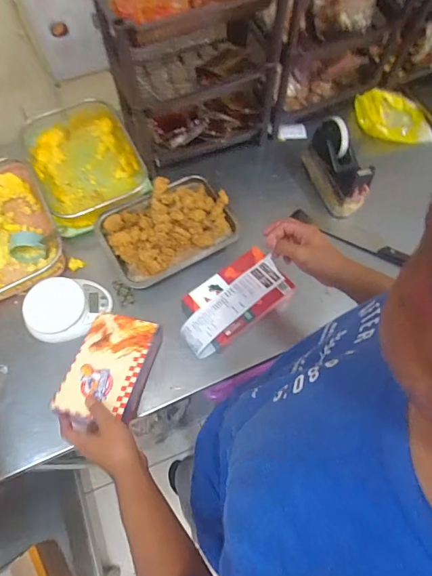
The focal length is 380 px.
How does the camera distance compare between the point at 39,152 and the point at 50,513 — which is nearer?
the point at 39,152

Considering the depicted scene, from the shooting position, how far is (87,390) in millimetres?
578

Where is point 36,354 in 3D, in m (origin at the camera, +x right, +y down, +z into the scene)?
(-0.326, 0.120, 0.696)

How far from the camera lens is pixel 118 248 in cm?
74.0

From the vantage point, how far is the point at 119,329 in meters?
0.64

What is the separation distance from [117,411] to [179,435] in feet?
2.71

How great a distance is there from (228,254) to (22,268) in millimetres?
407

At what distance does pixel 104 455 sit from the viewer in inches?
19.76

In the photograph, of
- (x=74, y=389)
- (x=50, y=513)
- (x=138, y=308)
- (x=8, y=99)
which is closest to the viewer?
(x=74, y=389)

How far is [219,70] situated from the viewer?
28.96 inches

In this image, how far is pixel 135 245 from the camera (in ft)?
2.46

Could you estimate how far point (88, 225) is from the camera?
78.3 centimetres

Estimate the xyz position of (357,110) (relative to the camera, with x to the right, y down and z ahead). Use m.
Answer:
(0.328, -0.413, 0.892)

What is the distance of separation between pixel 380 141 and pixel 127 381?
0.77m

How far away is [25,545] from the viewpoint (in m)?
1.13

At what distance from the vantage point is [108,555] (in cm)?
127.8

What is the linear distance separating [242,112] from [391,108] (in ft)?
1.16

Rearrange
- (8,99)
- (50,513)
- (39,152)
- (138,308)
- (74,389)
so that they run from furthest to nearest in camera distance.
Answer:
(50,513)
(8,99)
(39,152)
(138,308)
(74,389)

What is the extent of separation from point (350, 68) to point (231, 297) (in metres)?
0.63

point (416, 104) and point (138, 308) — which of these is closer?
point (138, 308)

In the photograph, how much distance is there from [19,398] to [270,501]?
56.4 cm

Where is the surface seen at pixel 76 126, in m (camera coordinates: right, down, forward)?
(-0.323, -0.373, 0.888)

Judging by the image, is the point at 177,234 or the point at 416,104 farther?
the point at 416,104
